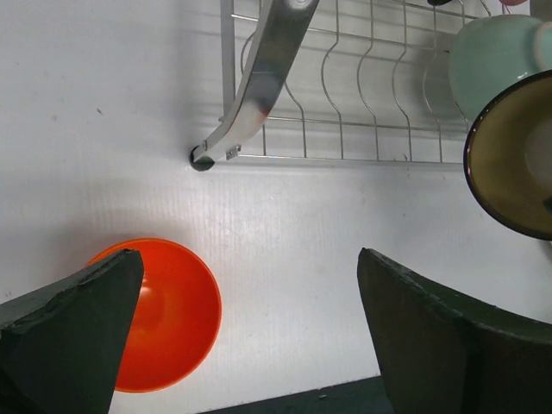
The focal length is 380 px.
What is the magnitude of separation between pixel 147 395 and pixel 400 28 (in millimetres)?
467

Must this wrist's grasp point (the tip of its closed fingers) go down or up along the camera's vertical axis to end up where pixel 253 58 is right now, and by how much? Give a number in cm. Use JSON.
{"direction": "up", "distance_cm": 8.7}

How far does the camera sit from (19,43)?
0.929ft

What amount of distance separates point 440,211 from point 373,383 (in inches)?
8.15

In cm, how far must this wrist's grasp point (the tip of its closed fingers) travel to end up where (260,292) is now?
21.6

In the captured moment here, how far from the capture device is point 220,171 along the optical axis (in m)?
0.344

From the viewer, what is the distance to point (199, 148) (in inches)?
11.62

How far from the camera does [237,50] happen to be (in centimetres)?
35.2

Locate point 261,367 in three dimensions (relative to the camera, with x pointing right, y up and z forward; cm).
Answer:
(-1.6, -15.5, 35.3)

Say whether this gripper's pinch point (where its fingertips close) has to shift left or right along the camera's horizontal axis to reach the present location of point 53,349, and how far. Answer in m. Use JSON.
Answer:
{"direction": "left", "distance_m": 0.036}

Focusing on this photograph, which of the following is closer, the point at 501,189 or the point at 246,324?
the point at 501,189

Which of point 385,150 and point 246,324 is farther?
point 385,150

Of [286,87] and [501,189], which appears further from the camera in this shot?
[286,87]

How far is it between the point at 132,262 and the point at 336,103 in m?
0.314

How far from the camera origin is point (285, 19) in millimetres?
151

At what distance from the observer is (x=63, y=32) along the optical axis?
0.296m

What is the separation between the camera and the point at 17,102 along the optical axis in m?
0.281

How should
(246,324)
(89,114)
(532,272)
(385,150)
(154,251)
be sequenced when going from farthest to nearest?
(532,272), (385,150), (246,324), (89,114), (154,251)

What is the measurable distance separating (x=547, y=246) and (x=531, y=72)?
0.865ft

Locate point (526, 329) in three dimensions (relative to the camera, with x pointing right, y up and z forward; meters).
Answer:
(0.046, -0.023, 0.070)

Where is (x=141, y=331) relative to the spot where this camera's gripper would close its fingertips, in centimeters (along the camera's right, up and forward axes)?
(-9.7, -8.5, 14.5)

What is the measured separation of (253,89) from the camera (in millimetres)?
183

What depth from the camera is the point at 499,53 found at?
0.357m

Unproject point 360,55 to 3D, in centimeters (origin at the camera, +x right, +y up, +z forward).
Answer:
(8.9, 16.6, 40.7)

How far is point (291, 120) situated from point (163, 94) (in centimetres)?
12.6

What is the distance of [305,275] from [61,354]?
30.3cm

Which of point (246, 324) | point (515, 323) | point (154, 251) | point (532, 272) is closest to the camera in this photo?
point (515, 323)
